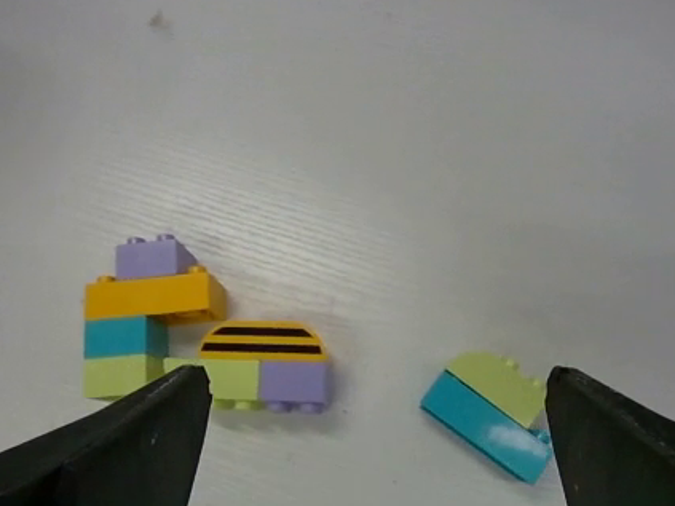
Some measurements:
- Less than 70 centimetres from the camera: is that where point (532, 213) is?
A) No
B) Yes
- B)
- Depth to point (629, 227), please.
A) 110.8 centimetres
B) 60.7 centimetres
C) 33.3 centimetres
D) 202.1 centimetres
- C)
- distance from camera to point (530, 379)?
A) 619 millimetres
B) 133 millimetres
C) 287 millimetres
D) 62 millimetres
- C)
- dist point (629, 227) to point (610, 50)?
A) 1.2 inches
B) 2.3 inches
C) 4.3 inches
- C)
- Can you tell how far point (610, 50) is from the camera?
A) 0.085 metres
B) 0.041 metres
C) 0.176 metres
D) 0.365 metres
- D)
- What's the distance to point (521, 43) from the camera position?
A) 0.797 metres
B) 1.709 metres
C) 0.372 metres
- C)
